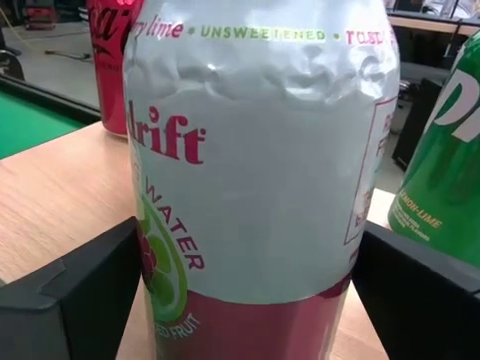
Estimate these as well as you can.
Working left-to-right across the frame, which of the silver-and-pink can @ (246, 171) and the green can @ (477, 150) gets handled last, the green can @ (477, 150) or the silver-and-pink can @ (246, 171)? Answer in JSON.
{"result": "the green can"}
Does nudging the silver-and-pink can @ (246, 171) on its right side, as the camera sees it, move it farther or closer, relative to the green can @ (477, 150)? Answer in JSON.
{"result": "farther"}
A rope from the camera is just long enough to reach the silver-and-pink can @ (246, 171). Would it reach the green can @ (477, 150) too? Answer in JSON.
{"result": "no"}
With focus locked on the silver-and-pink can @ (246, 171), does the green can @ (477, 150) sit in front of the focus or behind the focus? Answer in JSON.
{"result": "behind the focus"}
